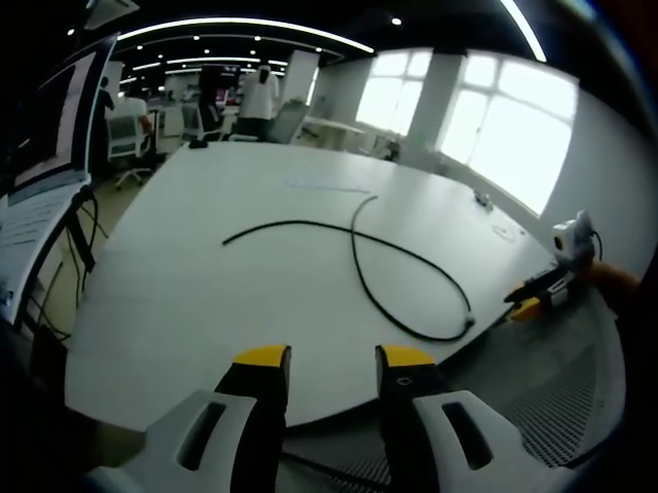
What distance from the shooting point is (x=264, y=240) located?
399 millimetres

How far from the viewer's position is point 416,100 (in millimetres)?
2682

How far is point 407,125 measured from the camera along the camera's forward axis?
2.962 meters

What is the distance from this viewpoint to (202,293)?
0.268 m

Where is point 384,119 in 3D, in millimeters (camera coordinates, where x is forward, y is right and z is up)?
(3378, 925, 2365)

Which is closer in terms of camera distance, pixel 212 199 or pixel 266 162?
pixel 212 199

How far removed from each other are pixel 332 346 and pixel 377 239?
0.301m

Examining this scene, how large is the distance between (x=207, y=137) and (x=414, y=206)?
8.196ft

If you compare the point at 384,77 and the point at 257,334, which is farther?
the point at 384,77

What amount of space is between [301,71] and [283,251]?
5796mm

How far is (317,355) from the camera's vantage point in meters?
0.246

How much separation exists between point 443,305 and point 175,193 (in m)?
0.694

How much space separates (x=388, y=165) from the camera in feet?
4.405

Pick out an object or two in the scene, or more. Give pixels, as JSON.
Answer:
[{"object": "cable", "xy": [353, 227]}]

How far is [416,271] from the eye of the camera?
442mm

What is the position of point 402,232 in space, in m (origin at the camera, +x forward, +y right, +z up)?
(0.576, 0.191, 0.047)

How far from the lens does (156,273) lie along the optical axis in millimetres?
262

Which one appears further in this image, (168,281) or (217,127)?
(217,127)
